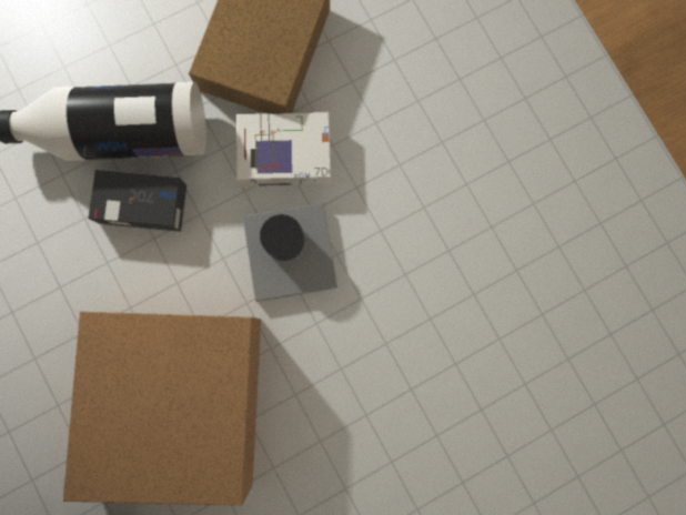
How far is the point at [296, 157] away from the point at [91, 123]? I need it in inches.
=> 7.0 inches
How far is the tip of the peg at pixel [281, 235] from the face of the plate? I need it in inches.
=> 1.1 inches
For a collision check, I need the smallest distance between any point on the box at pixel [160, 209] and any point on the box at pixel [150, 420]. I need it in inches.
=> 3.2 inches
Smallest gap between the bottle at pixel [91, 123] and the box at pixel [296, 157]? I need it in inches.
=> 1.3 inches
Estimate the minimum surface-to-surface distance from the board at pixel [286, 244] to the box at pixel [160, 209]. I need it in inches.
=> 2.3 inches
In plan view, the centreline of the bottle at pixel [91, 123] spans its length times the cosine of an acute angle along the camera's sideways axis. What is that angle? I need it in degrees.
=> 3°
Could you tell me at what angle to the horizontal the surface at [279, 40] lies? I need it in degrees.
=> 0°
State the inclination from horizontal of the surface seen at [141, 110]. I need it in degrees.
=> 5°
